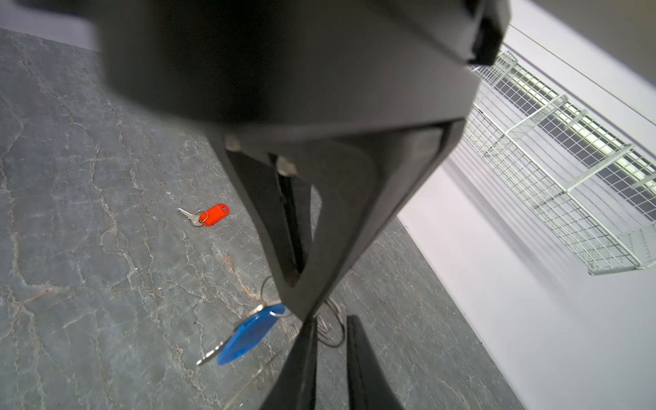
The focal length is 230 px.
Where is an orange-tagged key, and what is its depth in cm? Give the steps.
Location: (213, 215)
Endpoints: (200, 221), (228, 207)
Apparent size = √((228 - 200)² + (221 - 207)²) = 31 px
Physical size ≈ 4.6 cm
Depth = focal length × physical size / apparent size = 230 × 4.6 / 31 = 34.1 cm
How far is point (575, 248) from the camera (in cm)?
33.3
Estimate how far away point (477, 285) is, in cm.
54.3
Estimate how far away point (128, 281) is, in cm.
25.5
